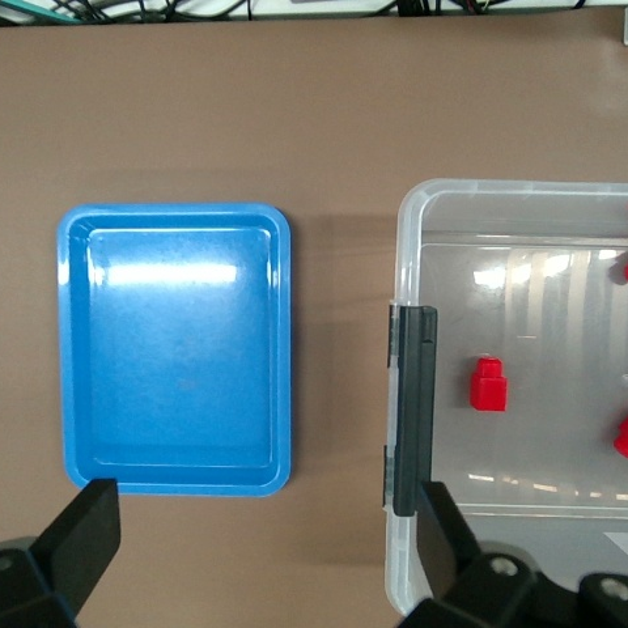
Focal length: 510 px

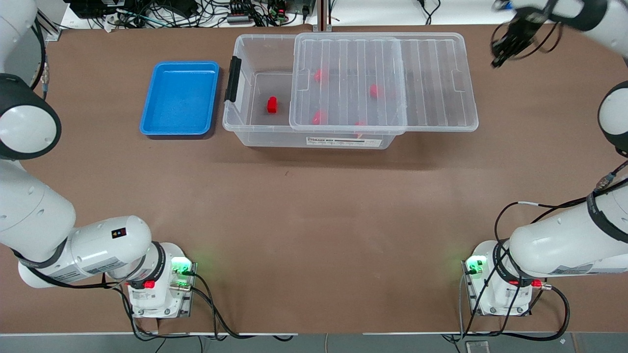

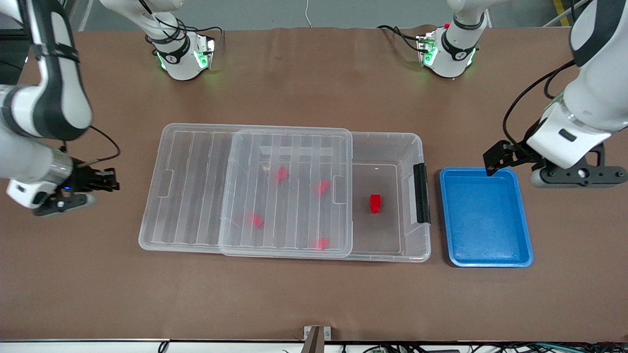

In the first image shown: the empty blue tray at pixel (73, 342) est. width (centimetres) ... 26.5
